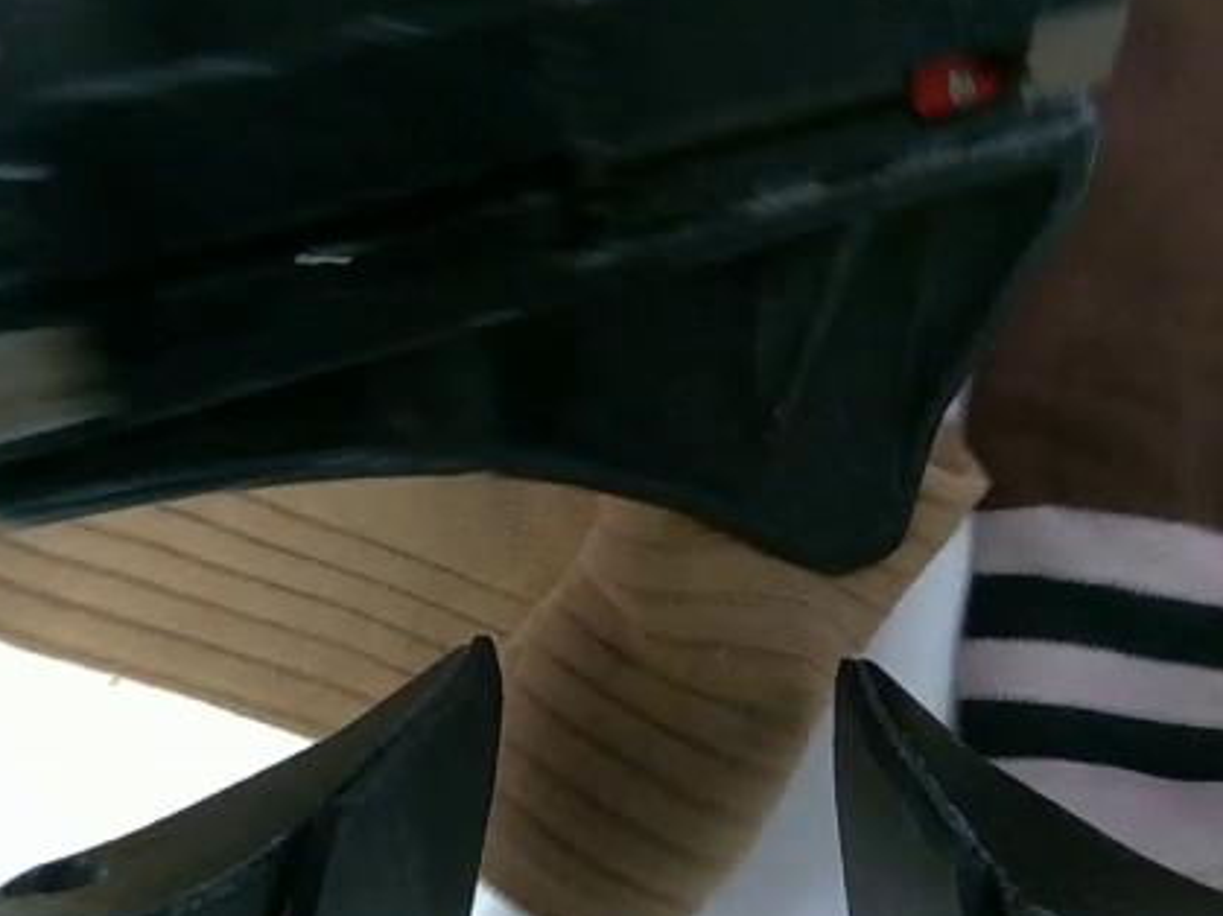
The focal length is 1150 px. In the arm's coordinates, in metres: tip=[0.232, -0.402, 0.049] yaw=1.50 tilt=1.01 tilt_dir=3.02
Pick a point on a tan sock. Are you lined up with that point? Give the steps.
Tan sock: at (678, 660)
Where the gripper would land, going straight down: (663, 680)
Offset right in the picture ~ 0.002 m
Offset up in the picture ~ 0.002 m
Picture right, in the arm's axes = (cos(yaw), sin(yaw)) = (cos(1.50), sin(1.50)) = (0.071, 0.997)
Picture up, in the arm's axes = (-sin(yaw), cos(yaw)) = (-0.997, 0.071)
Move = offset right * picture right + offset up * picture up = 0.002 * (0.071, 0.997) + 0.002 * (-0.997, 0.071) = (-0.002, 0.002) m
New position = tip + move = (0.232, -0.402) + (-0.002, 0.002) = (0.230, -0.400) m
Distance to move = sqrt((-0.002)**2 + 0.002**2) = 0.003 m
Lined up (within 0.02 m)? 0.003 < 0.02, so yes
